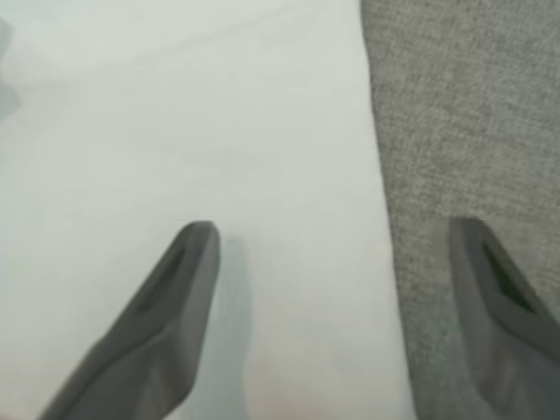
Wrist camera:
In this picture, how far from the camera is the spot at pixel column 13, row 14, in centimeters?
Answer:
13.8 cm
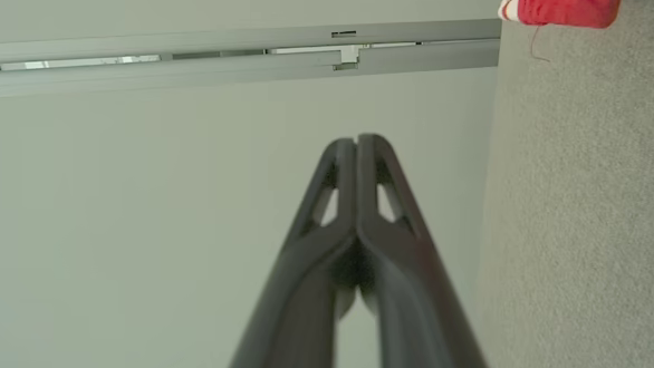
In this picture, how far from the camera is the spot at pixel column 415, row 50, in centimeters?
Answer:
52.1 cm
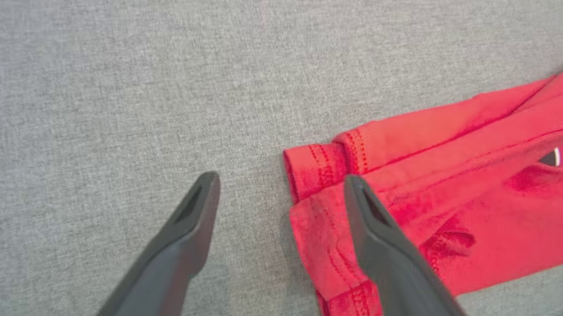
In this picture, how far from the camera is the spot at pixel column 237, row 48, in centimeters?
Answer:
16.0 cm
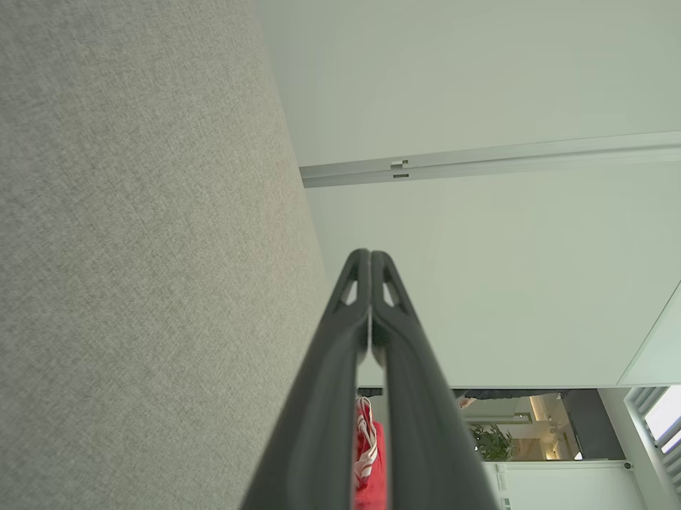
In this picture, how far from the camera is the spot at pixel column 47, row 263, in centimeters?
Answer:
13.3 cm
